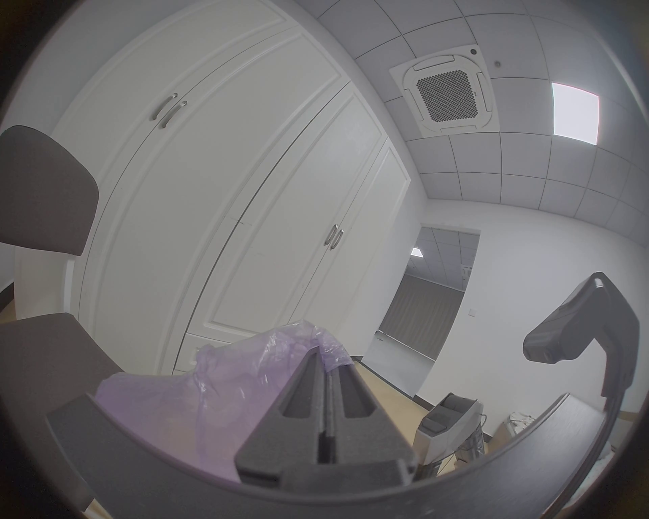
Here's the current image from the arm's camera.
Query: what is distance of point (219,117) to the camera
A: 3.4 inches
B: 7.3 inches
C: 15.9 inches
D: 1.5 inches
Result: C: 15.9 inches
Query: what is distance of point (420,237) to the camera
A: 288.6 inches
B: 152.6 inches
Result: B: 152.6 inches
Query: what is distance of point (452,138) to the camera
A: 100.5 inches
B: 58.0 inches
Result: B: 58.0 inches
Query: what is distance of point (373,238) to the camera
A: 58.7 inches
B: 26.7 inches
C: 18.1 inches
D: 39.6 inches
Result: D: 39.6 inches
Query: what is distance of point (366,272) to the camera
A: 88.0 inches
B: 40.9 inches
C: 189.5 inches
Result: B: 40.9 inches
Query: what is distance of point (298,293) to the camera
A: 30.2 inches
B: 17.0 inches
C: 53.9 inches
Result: A: 30.2 inches
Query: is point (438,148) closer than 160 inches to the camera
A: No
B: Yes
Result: B: Yes
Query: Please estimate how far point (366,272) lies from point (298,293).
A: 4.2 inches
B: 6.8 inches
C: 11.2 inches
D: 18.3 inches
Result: D: 18.3 inches
